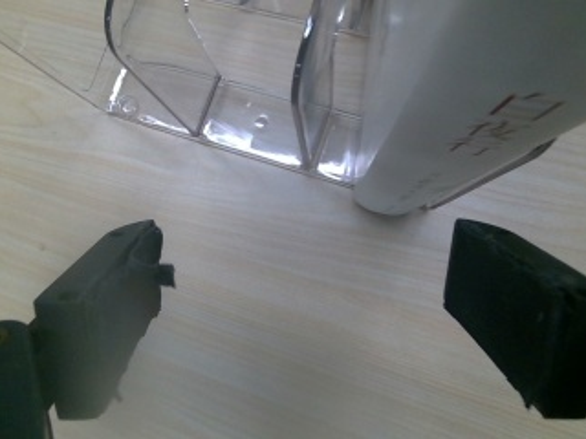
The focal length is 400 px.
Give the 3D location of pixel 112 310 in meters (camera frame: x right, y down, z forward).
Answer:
(-0.033, 0.017, 0.072)

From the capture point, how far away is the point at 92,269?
73mm

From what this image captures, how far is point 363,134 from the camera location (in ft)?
0.844

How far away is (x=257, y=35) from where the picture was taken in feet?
0.900

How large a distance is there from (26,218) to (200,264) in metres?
0.139

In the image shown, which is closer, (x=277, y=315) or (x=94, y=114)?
(x=277, y=315)

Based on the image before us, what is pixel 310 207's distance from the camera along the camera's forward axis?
0.258 meters

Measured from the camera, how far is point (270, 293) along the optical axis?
25.6 centimetres

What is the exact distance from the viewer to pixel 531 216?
24.4 cm

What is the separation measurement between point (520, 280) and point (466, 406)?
0.196 metres

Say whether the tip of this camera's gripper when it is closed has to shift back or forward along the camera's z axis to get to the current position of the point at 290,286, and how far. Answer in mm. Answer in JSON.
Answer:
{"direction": "forward", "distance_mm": 142}

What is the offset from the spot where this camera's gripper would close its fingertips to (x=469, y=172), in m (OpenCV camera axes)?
(0.057, -0.022, 0.024)

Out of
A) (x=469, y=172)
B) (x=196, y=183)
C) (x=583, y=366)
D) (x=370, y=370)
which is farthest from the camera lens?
(x=196, y=183)

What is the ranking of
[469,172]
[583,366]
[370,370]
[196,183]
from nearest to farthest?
[583,366], [469,172], [370,370], [196,183]

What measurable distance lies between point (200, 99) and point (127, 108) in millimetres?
55

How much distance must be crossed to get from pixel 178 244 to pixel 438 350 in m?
0.176

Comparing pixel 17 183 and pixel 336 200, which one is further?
pixel 17 183

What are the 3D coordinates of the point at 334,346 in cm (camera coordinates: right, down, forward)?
(2.5, 7.9, 24.8)

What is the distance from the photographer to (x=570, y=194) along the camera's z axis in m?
0.243

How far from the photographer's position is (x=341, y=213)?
256 millimetres

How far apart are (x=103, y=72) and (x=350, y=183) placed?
19.8 cm

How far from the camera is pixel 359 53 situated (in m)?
0.264

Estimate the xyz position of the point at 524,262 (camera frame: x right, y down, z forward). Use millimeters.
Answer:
(44, 8, 79)

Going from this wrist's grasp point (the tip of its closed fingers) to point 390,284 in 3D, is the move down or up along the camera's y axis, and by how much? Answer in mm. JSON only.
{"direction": "down", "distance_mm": 34}

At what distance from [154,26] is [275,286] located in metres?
0.206

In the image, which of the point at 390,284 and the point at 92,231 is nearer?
the point at 390,284

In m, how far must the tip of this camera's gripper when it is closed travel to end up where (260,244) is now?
0.149
